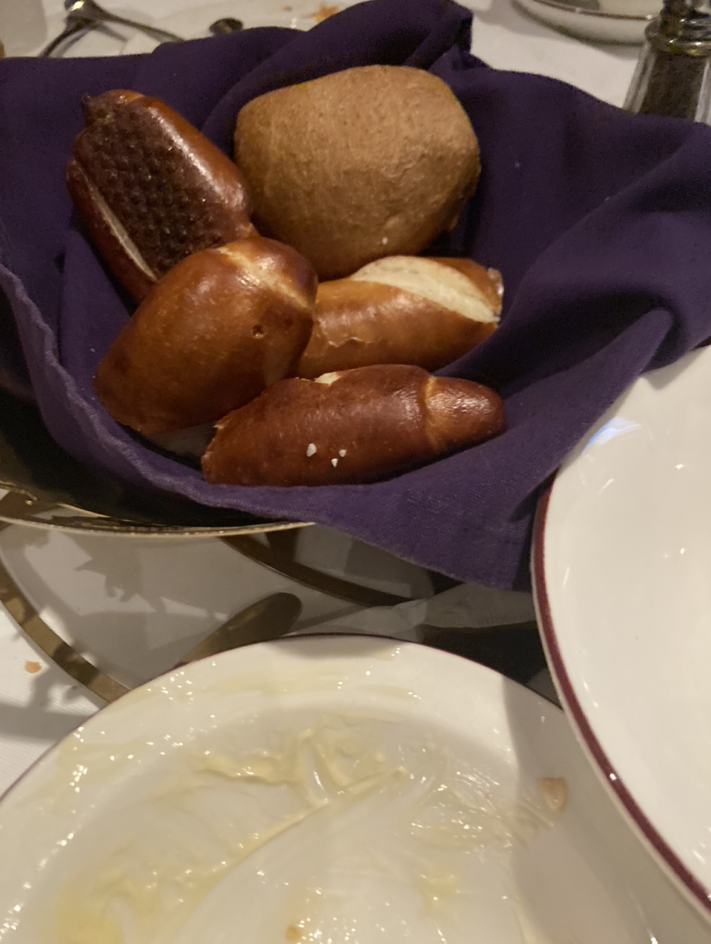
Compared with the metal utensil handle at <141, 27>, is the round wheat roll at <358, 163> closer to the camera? Yes
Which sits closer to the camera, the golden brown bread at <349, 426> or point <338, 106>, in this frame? The golden brown bread at <349, 426>
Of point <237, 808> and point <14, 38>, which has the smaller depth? Point <237, 808>
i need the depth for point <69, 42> Around 48.2 cm
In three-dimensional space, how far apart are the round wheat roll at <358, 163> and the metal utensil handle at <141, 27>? Around 24.2 cm
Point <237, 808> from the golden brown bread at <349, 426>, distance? Around 12.2 cm
